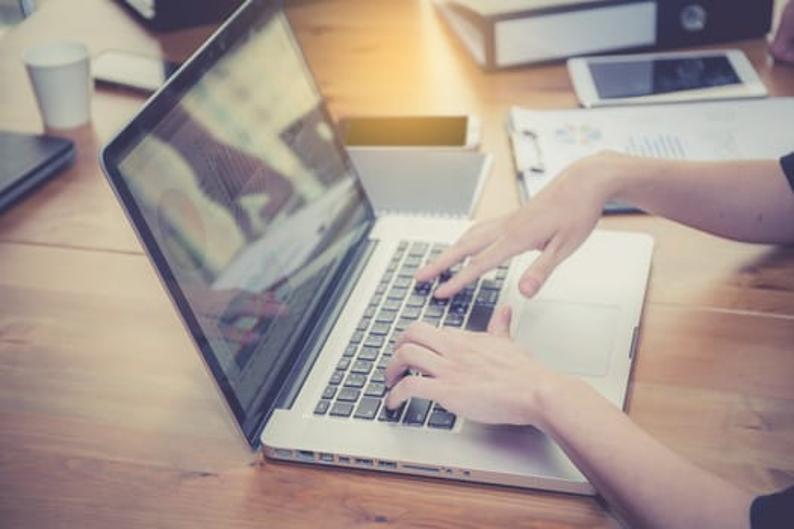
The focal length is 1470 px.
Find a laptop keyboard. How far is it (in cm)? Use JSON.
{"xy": [387, 327], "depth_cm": 123.3}
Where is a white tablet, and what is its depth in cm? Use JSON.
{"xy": [664, 77], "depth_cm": 154.7}
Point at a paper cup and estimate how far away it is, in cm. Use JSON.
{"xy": [61, 82], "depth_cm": 155.6}
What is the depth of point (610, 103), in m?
1.522
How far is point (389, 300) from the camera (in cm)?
126.4
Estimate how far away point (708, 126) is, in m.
1.459
